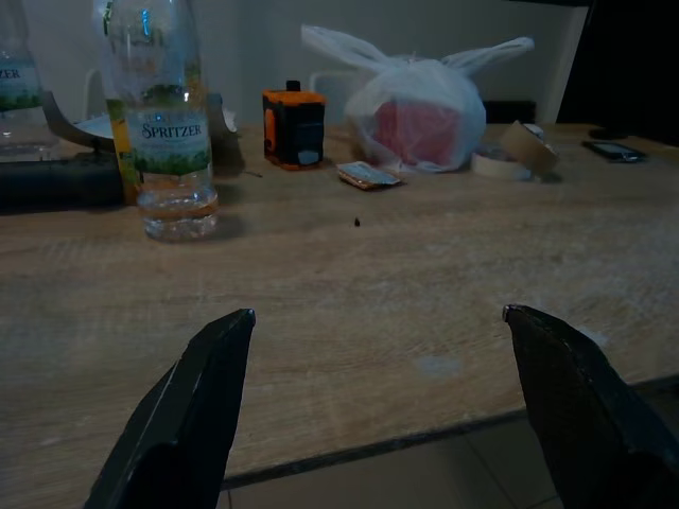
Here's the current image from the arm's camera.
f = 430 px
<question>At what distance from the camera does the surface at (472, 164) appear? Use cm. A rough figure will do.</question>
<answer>57 cm</answer>
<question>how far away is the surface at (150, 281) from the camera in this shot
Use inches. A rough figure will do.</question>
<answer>12 in</answer>
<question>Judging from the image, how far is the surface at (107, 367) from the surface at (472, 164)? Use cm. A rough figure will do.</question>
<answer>49 cm</answer>
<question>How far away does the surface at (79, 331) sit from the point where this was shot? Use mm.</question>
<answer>243 mm</answer>
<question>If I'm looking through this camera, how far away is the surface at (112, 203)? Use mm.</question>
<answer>400 mm</answer>
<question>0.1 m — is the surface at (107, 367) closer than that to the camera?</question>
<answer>no</answer>
